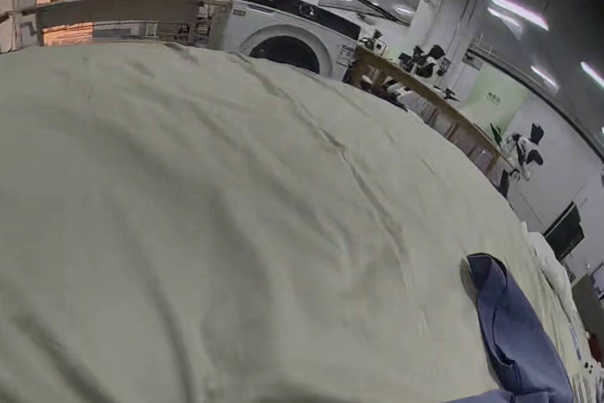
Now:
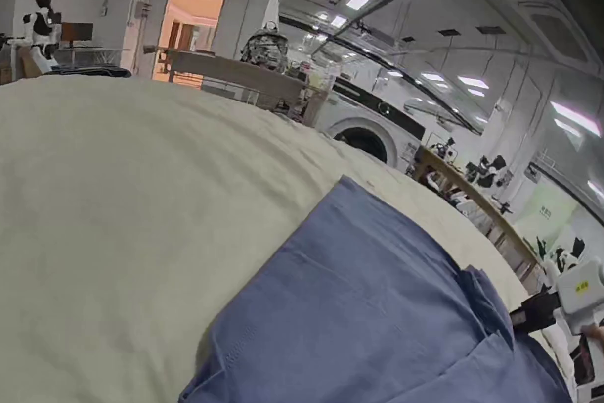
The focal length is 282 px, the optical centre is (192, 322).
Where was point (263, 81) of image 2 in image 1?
[153, 8]
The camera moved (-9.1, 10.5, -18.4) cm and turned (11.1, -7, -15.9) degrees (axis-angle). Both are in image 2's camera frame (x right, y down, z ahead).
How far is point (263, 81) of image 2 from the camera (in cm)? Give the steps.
Same point in image 1: (153, 8)
Lens distortion: too large to triangulate
Estimated depth ≈ 114.9 cm
